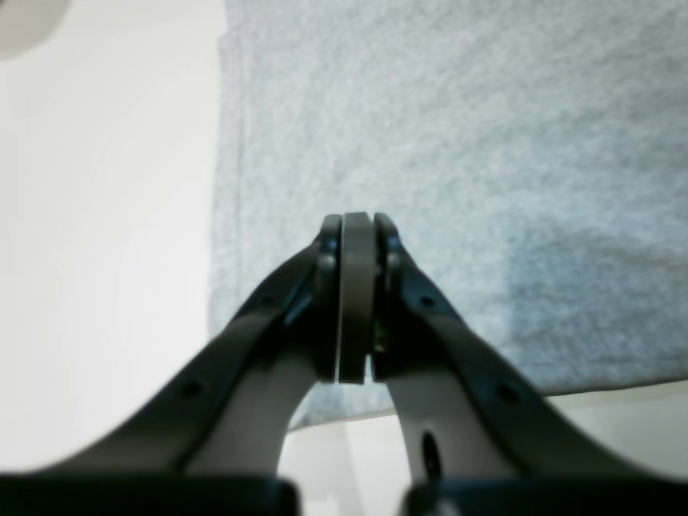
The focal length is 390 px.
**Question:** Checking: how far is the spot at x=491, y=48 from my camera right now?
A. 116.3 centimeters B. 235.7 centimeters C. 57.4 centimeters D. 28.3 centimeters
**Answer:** D. 28.3 centimeters

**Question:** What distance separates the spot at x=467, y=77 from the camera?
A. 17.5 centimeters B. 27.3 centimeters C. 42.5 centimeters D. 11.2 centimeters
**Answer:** B. 27.3 centimeters

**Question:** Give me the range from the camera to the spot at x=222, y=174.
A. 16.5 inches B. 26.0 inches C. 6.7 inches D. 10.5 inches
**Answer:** D. 10.5 inches

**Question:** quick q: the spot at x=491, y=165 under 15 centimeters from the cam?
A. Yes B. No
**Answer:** B. No

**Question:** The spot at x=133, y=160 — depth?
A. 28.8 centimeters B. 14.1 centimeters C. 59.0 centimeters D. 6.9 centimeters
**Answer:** A. 28.8 centimeters

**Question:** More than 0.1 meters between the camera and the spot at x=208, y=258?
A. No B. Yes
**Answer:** B. Yes

